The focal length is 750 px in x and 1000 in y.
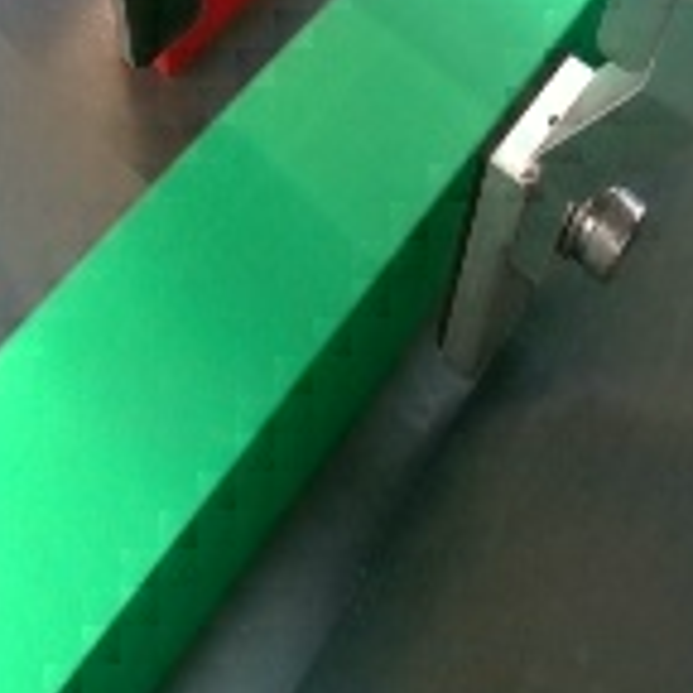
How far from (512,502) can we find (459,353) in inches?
0.92

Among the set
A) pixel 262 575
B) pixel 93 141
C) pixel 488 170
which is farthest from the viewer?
pixel 93 141

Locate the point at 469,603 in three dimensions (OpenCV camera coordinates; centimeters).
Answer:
(1.7, 2.8, 11.1)

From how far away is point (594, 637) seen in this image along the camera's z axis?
3.80 inches

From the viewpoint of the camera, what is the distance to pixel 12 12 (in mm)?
190

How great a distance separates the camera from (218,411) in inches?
4.38

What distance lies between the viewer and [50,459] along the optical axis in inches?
4.18

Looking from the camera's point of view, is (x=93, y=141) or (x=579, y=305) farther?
(x=93, y=141)

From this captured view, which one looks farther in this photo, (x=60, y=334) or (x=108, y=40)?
(x=108, y=40)

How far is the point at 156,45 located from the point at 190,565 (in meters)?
0.103

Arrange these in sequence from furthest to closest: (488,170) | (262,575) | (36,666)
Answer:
1. (262,575)
2. (488,170)
3. (36,666)

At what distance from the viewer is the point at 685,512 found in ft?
0.330

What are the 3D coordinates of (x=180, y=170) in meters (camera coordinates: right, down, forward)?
(-0.029, -0.023, 0.127)

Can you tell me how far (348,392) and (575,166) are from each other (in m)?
0.050

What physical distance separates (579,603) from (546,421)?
3.0 cm

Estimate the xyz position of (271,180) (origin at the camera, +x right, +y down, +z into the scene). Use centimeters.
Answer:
(-1.3, -2.1, 12.8)

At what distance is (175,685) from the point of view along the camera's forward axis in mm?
130

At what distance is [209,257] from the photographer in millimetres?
121

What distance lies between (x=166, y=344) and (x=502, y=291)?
0.183 feet

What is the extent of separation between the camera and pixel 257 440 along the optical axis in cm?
11.1

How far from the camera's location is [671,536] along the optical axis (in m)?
0.100

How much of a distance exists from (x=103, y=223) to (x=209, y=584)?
7.3 centimetres

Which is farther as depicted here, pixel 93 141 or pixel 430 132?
pixel 93 141
